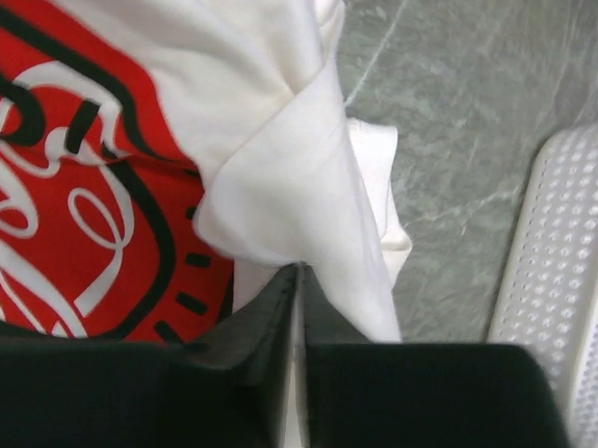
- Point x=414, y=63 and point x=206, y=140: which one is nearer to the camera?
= point x=206, y=140
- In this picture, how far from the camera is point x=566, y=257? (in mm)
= 310
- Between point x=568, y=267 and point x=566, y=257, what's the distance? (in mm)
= 8
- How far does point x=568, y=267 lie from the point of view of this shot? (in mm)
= 307
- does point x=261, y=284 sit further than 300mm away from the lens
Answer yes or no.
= no
